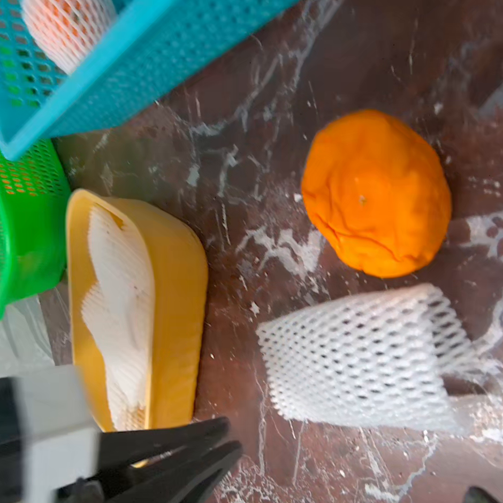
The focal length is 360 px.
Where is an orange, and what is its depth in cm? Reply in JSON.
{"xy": [373, 184], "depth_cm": 16.5}
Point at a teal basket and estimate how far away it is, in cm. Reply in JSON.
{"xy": [60, 111], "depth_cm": 23.3}
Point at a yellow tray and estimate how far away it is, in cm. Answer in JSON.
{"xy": [174, 244], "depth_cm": 29.4}
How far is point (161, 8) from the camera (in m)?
0.15
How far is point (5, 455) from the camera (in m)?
0.11
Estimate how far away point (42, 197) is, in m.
0.45
